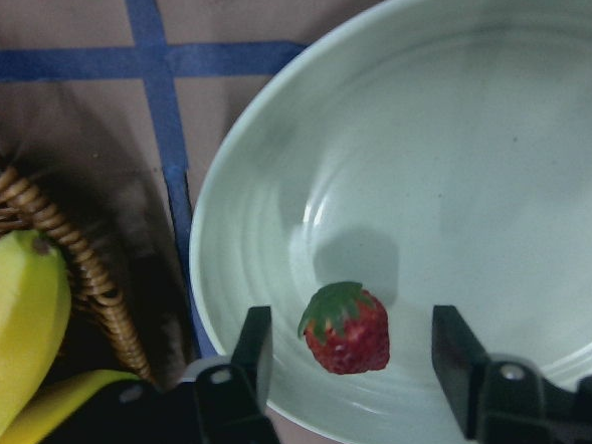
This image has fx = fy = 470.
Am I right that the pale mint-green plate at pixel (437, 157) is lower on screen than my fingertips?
no
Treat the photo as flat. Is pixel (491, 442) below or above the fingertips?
below
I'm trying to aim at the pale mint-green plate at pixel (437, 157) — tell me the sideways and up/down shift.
right by 0.027 m; up by 0.057 m
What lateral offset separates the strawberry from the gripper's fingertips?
left by 0.003 m
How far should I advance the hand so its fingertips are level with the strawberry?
0.010 m
